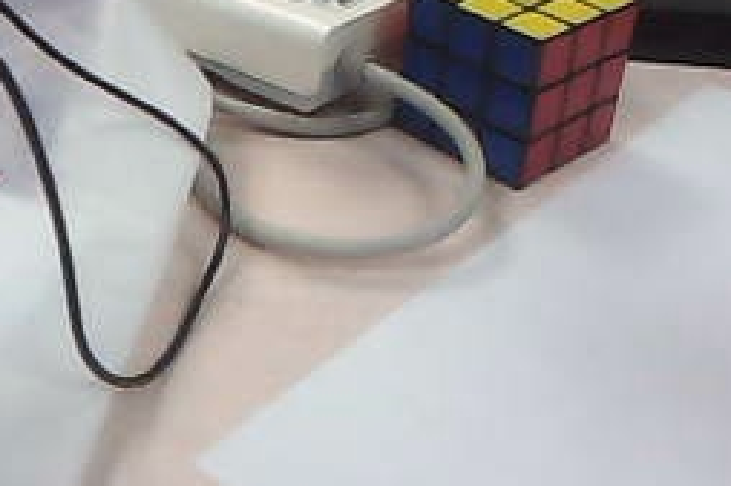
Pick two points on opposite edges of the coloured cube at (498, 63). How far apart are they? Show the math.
Real size ≈ 7.6 cm
Opposite edges: (406, 42), (616, 92)
Size in the image = √((616 - 406)² + (92 - 42)²) = 216 px
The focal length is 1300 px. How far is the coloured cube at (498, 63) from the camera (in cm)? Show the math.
Depth = focal length · real size / size in the image = 1300 · 7.6 / 216 = 45.7 cm
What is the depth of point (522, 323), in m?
0.383
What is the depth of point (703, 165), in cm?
47.0
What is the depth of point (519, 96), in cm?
43.5
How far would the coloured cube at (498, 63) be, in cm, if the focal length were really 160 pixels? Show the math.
Depth = focal length · real size / size in the image = 160 · 7.6 / 216 = 5.6 cm
